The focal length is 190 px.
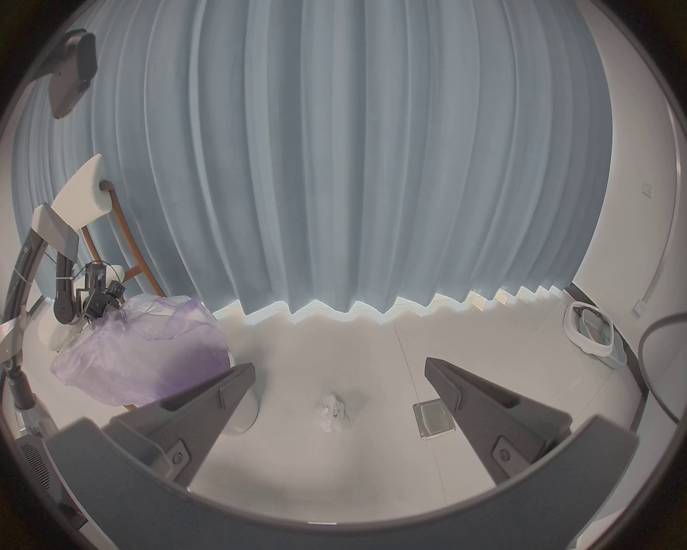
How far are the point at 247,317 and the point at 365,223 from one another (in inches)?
25.28

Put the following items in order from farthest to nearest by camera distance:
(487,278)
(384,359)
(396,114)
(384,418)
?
(487,278) > (384,359) > (384,418) > (396,114)

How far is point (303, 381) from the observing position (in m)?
0.54

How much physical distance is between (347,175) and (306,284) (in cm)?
44.4

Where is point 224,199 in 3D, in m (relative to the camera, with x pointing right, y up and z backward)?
(-0.367, 0.238, -0.492)

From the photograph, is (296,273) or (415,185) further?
(296,273)

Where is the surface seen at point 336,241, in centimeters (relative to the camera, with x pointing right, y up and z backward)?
(-1.8, 11.3, -58.8)

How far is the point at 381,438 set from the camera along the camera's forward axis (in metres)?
0.39

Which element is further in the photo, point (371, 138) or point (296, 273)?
point (296, 273)

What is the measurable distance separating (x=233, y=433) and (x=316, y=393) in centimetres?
27.2

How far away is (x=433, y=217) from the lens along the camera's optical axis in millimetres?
563

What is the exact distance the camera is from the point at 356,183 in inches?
19.58

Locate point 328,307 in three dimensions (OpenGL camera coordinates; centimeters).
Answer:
(-6.1, -13.6, -81.6)

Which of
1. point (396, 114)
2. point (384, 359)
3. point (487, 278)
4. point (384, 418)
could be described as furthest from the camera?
point (487, 278)

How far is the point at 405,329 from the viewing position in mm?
696

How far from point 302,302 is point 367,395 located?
44.2 centimetres

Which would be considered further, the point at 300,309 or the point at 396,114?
the point at 300,309

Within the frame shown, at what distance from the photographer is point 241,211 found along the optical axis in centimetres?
54.8

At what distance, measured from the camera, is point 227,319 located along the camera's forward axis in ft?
2.47

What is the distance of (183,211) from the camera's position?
0.50 meters

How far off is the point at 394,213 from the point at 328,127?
0.31 metres

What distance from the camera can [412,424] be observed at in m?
0.41

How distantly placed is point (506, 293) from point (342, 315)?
85.9cm
